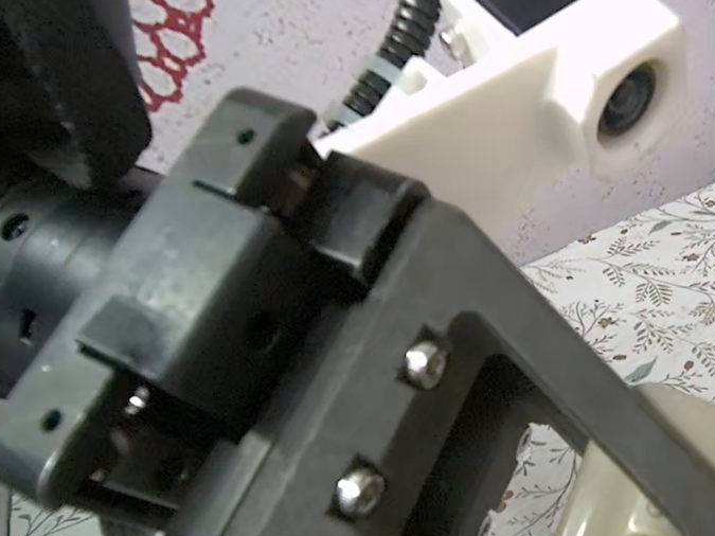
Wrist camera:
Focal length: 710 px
Could you estimate how far the point at (266,73) is from the camera?
The depth is 0.616 m.
Could you estimate how far the point at (193,454) is from the camera?
The depth is 0.121 m.
Could you estimate how far the point at (647,420) is from the camera?
The depth is 0.105 m.
Could you estimate how far the point at (34,453) is from the camera?
The depth is 0.108 m.
